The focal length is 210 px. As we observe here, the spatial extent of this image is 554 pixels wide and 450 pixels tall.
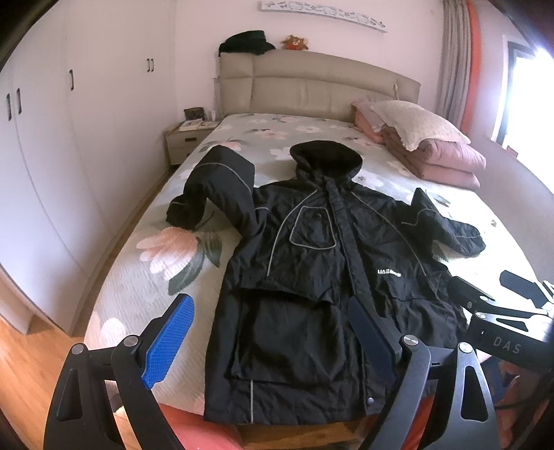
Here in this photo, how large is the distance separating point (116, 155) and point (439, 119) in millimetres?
2019

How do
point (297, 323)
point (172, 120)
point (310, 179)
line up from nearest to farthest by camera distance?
point (297, 323) < point (310, 179) < point (172, 120)

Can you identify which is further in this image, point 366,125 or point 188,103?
point 188,103

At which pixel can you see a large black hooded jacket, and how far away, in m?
[311,263], 0.426 m

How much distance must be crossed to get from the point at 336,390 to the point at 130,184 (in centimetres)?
162.3

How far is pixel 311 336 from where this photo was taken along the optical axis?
316 millimetres

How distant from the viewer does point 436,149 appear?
0.796 metres

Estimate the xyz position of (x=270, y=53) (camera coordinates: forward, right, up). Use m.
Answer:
(1.323, -0.021, 1.529)

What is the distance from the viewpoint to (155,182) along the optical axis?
1604 millimetres

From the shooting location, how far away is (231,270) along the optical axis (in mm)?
394

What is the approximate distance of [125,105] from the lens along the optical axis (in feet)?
3.289

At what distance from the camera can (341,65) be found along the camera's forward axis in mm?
1369

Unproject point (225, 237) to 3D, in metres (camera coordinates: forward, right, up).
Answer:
(0.504, -0.114, -0.005)

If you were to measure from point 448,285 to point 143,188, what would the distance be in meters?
1.855

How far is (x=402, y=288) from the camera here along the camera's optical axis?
392 mm

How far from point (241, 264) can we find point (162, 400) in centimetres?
29.8

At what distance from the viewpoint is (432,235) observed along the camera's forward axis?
465 millimetres

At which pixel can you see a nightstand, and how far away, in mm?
(183, 138), 1610 mm

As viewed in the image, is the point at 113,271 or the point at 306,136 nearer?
the point at 113,271
